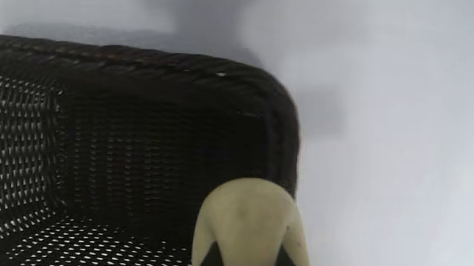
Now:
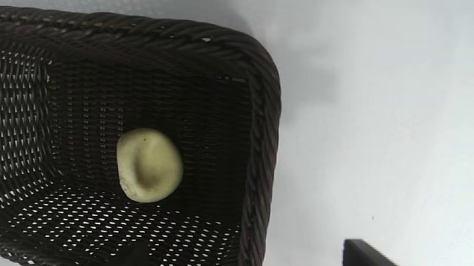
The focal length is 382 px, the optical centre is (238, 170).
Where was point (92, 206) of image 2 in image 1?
[94, 240]
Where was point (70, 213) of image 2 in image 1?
[71, 246]
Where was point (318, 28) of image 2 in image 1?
[334, 64]
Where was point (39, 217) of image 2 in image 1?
[39, 250]
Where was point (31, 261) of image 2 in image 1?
out of view
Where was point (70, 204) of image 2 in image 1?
[72, 236]
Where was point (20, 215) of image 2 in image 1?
[19, 247]
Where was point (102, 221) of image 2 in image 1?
[104, 256]
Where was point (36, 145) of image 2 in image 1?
[40, 174]
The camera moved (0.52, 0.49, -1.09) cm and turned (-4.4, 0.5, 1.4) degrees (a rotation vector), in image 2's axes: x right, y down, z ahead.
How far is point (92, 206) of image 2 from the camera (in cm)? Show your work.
In image 1: (94, 240)
Lens distortion: small
Without the rotation = (94, 240) rotated by (4.4, -0.5, -1.4) degrees = (93, 214)
Shift in y = 214 − 206 = 8 px, too small to triangulate
Depth ≈ 35.9 cm
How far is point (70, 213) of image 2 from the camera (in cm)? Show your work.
In image 1: (71, 246)
Lens distortion: small
Without the rotation = (71, 246) rotated by (4.4, -0.5, -1.4) degrees = (71, 220)
Shift in y = 220 − 213 = 7 px, too small to triangulate
Depth ≈ 35.2 cm
